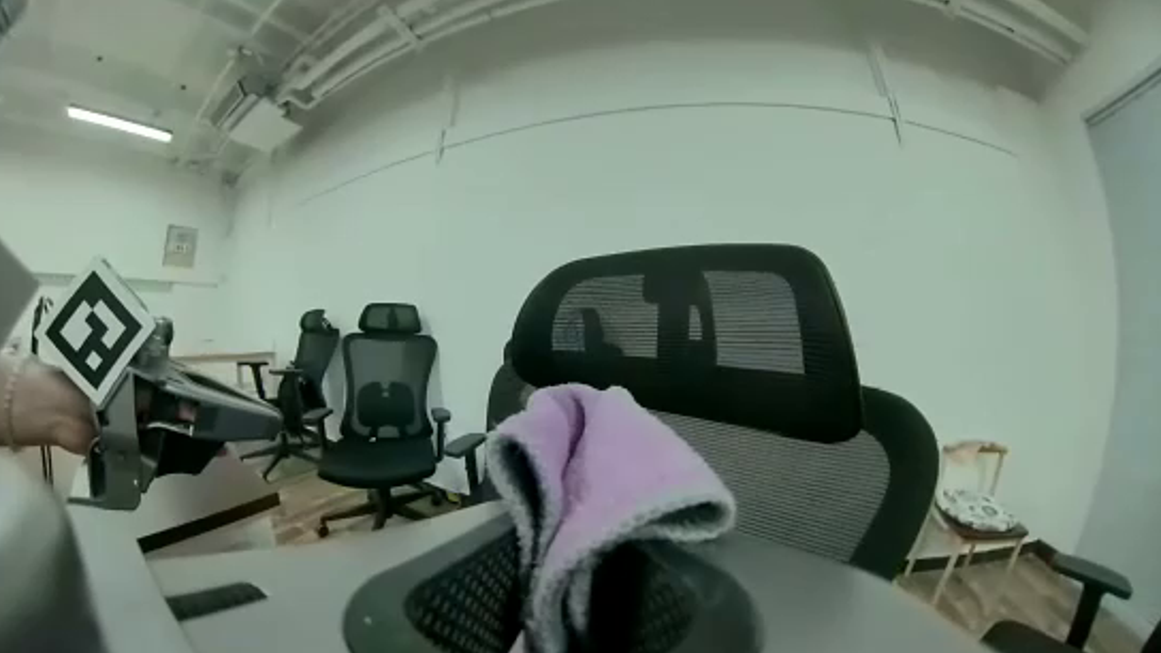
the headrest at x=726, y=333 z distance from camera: 288 millimetres
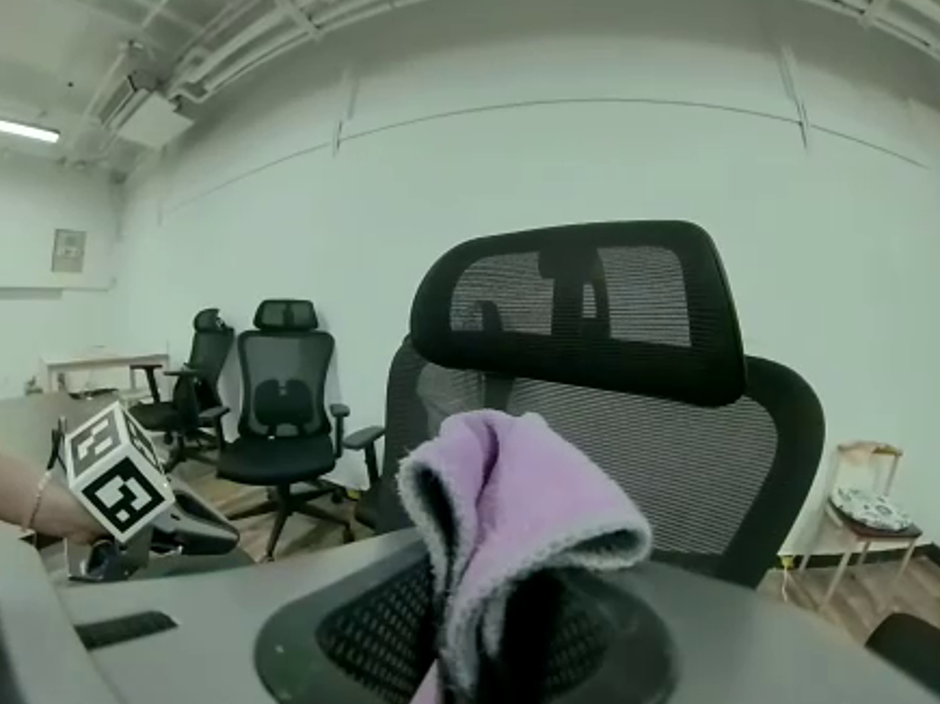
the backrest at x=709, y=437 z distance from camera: 266 millimetres
